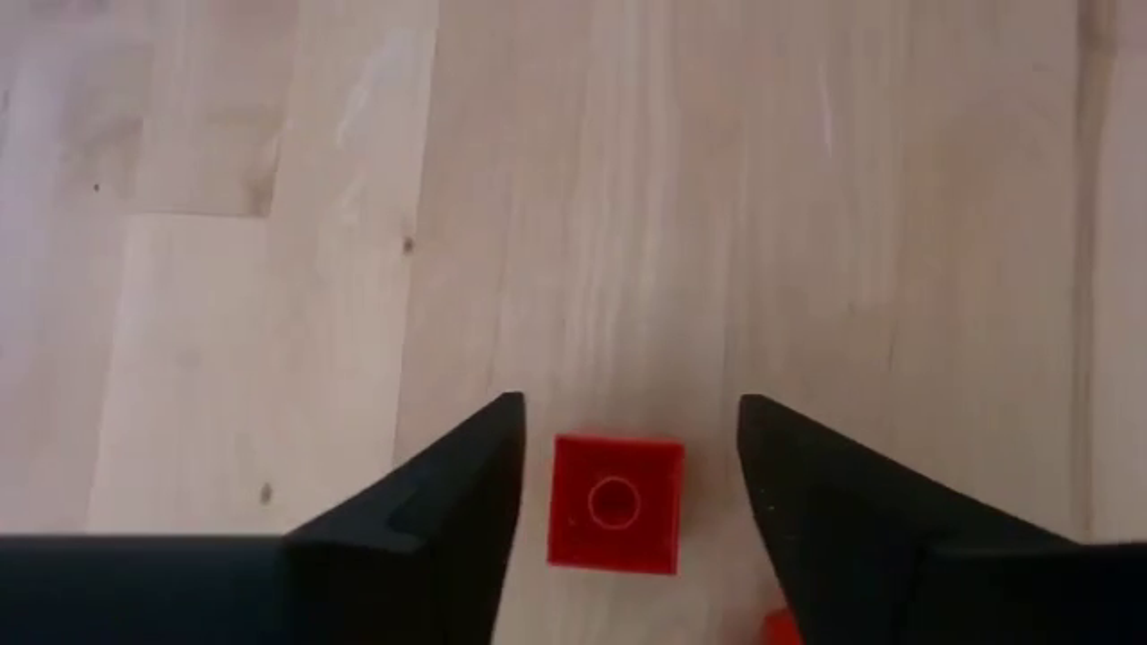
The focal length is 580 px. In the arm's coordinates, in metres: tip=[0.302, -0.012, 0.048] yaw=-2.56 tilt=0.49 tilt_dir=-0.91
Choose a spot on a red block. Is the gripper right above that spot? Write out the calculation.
Red block: at (615, 498)
Going straight down, the gripper lands at: (624, 423)
Gap right in the image ≈ -0.002 m
Gap up in the image ≈ -0.018 m
Image right, in the arm's axes = (cos(yaw), sin(yaw)) = (cos(-2.56), sin(-2.56)) = (-0.836, -0.549)
Image up, in the arm's axes = (-sin(yaw), cos(yaw)) = (0.549, -0.836)
Move = gap right × image right + gap up × image up = -0.002 × (-0.836, -0.549) + (-0.018) × (0.549, -0.836) = (-0.008, 0.016) m
Target = tip + move = (0.302, -0.012) + (-0.008, 0.016) = (0.294, 0.004) m
Length of the move = √((-0.008)² + 0.016²) = 0.018 m
Lined up (within 0.02 m)? 0.018 < 0.02, so yes
